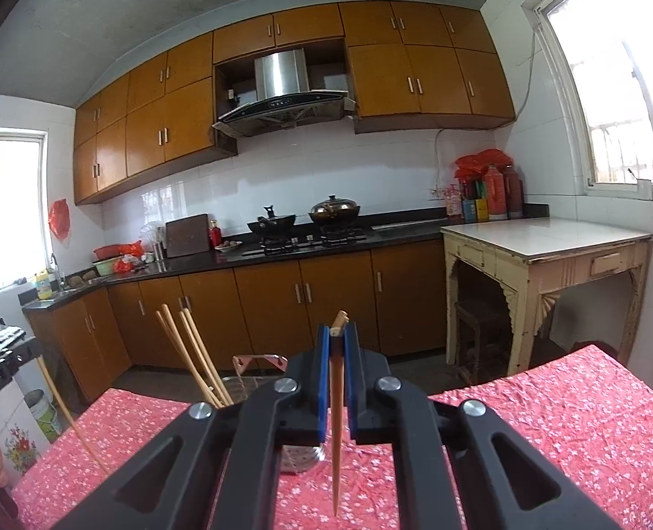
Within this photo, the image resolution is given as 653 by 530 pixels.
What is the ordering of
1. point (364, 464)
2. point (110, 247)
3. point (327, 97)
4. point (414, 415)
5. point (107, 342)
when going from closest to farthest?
point (414, 415), point (364, 464), point (327, 97), point (107, 342), point (110, 247)

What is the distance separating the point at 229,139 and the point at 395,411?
2008 millimetres

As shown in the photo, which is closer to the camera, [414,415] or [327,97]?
[414,415]

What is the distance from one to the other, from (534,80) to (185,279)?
244.7 centimetres

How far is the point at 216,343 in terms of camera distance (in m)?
1.569

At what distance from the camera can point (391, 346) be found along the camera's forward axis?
1521 mm

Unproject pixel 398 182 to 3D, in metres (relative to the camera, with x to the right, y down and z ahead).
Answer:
(0.506, -0.583, 1.845)

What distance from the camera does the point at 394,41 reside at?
1287 millimetres

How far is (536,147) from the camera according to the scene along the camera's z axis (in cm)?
123.3

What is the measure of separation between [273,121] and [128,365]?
207.9 cm

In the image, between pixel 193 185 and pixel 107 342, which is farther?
pixel 193 185

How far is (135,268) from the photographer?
1795mm

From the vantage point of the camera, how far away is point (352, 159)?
1831 millimetres

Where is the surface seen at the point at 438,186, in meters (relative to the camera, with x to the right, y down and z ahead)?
(0.813, -0.574, 1.831)

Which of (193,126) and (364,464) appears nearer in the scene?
(364,464)

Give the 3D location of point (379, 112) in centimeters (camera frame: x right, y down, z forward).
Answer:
(30.0, -88.9, 140.9)

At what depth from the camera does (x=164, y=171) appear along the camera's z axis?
1.748 metres

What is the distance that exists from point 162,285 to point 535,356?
2.309 metres

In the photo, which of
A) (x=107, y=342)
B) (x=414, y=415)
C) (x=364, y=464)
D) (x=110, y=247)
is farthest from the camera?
(x=110, y=247)

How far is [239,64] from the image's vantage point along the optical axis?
1451 millimetres

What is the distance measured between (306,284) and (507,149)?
1733 millimetres

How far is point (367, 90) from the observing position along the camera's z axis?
1381 mm

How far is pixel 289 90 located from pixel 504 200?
5.002 feet
